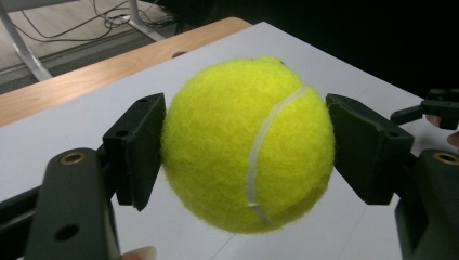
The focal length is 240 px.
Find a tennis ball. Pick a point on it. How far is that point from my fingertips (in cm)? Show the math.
Where the fingertips would meet: at (239, 119), depth ≈ 10.8 cm
Tennis ball: at (247, 150), depth ≈ 6.0 cm
Forward = object depth − fingertip depth = 6.0 − 10.8 = -4.8 cm
Right of the fingertips ≈ 0.0 cm
Down from the fingertips ≈ 1.0 cm
Total distance = √(forward² + right² + down²) = √((-4.8)² + 0.0² + 1.0²) = 4.9 cm
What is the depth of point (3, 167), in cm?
26.6
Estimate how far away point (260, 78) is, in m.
0.068
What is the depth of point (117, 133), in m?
0.072
